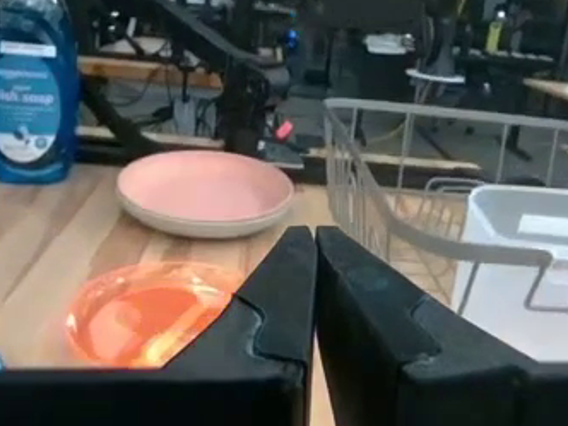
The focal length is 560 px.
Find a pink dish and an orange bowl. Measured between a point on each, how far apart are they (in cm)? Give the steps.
Pink dish: pixel (201, 194), depth: about 66.8 cm
Orange bowl: pixel (144, 308), depth: about 43.3 cm
Difference across the image: about 7.4 cm
Depth difference = 66.8 - 43.3 = 23.5 cm
Distance = sqrt(difference across the image^2 + depth difference^2) = sqrt(7.4^2 + 23.5^2) = 24.6 cm
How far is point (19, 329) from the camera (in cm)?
39.1
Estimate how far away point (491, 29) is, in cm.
412.2
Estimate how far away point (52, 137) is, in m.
0.648
